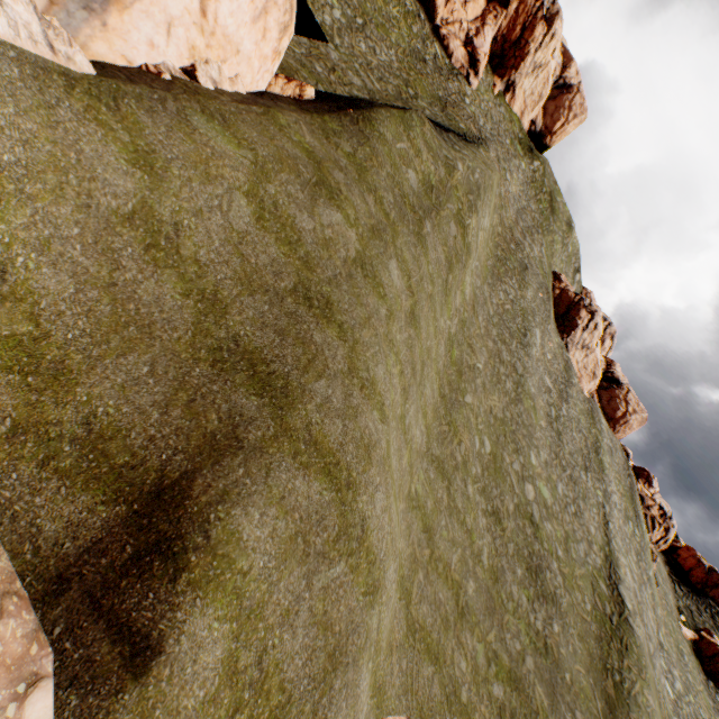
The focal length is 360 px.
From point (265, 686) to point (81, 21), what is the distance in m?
15.9

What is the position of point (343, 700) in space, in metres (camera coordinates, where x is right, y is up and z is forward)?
(-0.40, -8.37, 8.82)

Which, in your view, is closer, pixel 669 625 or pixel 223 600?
pixel 223 600

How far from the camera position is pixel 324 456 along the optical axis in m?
9.50

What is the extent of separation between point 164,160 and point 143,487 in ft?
25.2

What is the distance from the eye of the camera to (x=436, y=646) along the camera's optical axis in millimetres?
14211

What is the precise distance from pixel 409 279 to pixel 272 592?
1342 centimetres

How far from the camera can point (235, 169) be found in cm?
1033

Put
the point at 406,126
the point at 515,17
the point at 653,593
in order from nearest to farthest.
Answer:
the point at 406,126 < the point at 653,593 < the point at 515,17

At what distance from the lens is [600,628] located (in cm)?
2478

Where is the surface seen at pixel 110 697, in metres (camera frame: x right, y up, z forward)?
(-3.82, -5.18, 5.52)

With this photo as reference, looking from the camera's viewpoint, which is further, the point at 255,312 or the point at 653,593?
the point at 653,593

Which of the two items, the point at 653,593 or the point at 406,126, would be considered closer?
the point at 406,126

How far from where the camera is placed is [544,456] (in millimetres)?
30172

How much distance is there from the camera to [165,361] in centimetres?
809

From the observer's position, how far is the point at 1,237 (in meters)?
6.46

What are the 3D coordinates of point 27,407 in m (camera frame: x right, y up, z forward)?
(-5.94, -0.85, 6.43)

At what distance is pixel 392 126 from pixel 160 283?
16.8 metres

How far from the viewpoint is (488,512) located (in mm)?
21359

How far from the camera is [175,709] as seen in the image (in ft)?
20.0

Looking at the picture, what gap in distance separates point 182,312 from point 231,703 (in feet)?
26.8

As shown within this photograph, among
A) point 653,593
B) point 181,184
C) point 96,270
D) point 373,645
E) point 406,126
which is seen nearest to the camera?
point 96,270

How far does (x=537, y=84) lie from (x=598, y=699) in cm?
6960
